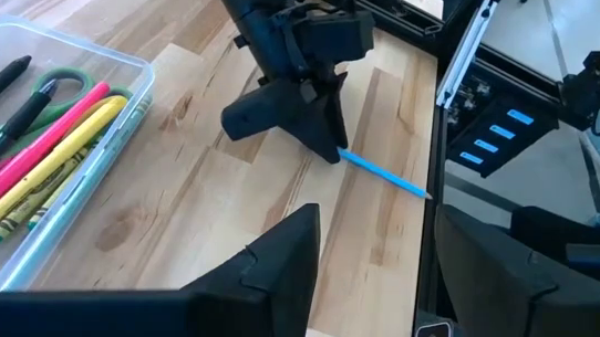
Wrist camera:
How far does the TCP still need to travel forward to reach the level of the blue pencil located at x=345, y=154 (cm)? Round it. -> 26
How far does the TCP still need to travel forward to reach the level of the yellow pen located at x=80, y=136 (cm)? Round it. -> 16
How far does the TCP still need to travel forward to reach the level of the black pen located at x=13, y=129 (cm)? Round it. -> 15
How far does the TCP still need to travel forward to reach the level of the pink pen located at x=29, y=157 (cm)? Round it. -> 14
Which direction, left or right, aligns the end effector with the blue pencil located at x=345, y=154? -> left
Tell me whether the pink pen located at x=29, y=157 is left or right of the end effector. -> left
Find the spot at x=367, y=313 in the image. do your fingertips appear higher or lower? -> higher
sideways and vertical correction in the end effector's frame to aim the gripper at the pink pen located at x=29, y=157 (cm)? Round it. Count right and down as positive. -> -24, 3
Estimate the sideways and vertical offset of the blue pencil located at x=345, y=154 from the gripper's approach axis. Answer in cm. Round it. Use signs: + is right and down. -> -2, 7
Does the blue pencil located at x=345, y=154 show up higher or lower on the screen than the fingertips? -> higher
